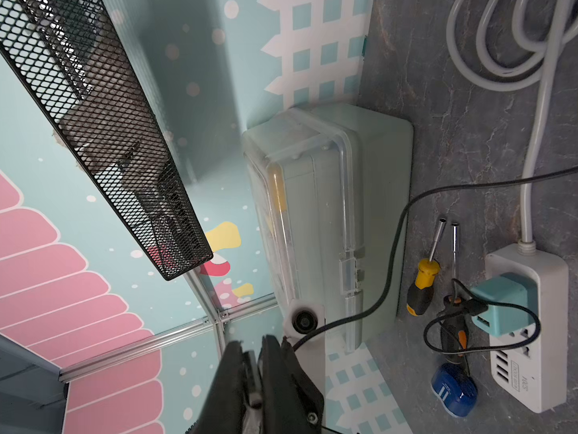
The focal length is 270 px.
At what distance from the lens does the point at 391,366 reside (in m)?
0.69

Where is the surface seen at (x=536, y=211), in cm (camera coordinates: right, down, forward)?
(23.1, -0.6, 29.1)

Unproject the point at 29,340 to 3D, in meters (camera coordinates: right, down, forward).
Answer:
(-0.740, 0.331, 0.667)

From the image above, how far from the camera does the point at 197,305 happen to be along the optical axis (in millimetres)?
852

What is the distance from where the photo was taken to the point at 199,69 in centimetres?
40.4

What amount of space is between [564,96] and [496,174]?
8.5cm

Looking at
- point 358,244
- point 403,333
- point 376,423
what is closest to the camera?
point 358,244

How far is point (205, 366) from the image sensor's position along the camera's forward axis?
0.84 m

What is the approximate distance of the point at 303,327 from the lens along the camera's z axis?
9.79 inches

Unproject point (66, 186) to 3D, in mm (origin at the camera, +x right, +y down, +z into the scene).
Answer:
(-411, -52, 436)

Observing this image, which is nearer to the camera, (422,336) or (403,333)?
(422,336)

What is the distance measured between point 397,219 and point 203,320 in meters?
0.73

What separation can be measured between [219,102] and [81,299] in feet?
2.00

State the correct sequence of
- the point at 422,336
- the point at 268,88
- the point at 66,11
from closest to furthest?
the point at 66,11 → the point at 268,88 → the point at 422,336

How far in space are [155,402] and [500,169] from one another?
3.200 ft

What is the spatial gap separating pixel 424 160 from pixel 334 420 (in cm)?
70.1

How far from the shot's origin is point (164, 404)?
0.78 meters

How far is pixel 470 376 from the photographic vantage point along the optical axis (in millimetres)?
446

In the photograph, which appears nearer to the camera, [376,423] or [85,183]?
[85,183]

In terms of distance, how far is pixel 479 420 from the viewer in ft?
1.50

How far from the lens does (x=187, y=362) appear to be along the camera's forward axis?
0.85m

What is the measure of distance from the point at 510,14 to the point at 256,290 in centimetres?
82.9
